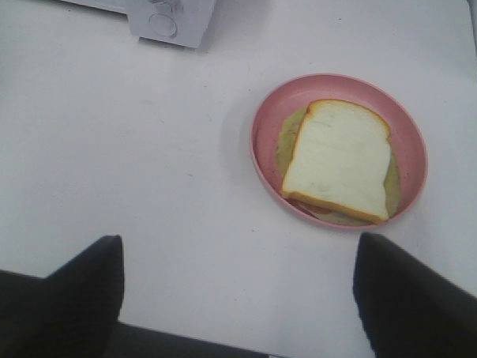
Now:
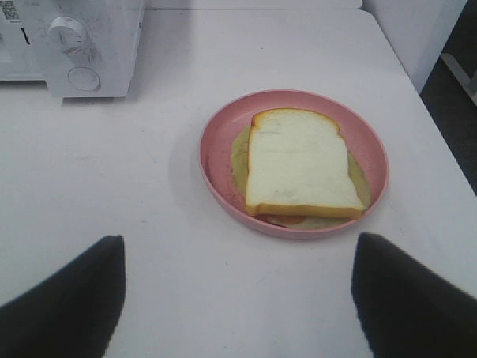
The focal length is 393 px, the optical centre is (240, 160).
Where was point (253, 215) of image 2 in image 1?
[286, 198]
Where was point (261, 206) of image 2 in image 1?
[295, 194]
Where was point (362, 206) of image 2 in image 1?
[386, 216]
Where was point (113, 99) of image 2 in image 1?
[185, 47]
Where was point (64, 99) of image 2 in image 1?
[140, 38]
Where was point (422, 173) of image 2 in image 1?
[457, 191]
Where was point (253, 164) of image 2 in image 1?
[298, 152]
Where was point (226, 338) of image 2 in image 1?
[238, 293]
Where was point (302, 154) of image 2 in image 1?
[345, 152]
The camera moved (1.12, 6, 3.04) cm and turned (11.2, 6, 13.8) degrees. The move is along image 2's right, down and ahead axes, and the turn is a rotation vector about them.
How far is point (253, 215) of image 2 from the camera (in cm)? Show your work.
Match in image 1: (286, 198)
Lens distortion: small
Corrected for the turn = (286, 198) rotated by (-11.2, -6, -13.8) degrees = (263, 269)
Shift in y = 269 - 215 = 54 px
Pixels from centre = 269 - 160 = 109 px
Depth = (focal length × move down - pixels from centre × move ahead) / shift = (393 × 6 - 109 × 3.04) / 54 = (2358 - 331.36) / 54 = 2026.64 / 54 = 37.5 cm
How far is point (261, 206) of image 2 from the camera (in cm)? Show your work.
Match in image 1: (295, 194)
Lens distortion: small
Corrected for the turn = (295, 194) rotated by (-11.2, -6, -13.8) degrees = (271, 263)
Shift in y = 263 - 206 = 57 px
Pixels from centre = 263 - 160 = 103 px
Depth = (focal length × move down - pixels from centre × move ahead) / shift = (393 × 6 - 103 × 3.04) / 57 = (2358 - 313.12) / 57 = 2044.88 / 57 = 35.9 cm
